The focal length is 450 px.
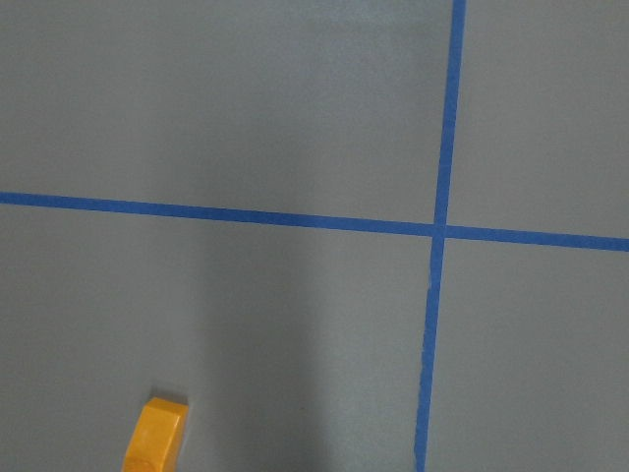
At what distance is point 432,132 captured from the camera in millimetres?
360

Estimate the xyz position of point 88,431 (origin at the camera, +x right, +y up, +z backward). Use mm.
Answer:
(-193, -167, -386)

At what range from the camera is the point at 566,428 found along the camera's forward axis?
360 mm

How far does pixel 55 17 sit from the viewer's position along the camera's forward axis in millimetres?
378

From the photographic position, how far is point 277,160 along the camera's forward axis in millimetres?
369

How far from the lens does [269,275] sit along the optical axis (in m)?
0.372

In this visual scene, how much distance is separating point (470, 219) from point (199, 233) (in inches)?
8.64

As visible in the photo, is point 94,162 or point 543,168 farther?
point 94,162

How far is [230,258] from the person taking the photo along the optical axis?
37.4 cm

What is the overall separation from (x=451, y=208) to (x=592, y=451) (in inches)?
8.78

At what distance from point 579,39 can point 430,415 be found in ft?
1.041

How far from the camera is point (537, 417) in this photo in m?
0.361

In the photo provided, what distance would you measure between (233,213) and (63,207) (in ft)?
0.476

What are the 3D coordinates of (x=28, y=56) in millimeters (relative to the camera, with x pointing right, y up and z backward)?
(-242, 150, -380)

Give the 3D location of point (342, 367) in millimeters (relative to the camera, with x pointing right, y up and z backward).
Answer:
(22, -108, -370)

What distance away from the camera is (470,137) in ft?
1.175

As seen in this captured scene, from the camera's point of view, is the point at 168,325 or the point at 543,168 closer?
the point at 543,168

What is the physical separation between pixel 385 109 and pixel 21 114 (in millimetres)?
305

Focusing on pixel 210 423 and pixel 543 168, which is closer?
pixel 543 168

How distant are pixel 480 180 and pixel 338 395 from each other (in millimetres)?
207

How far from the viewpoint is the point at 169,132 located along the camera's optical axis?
374 mm
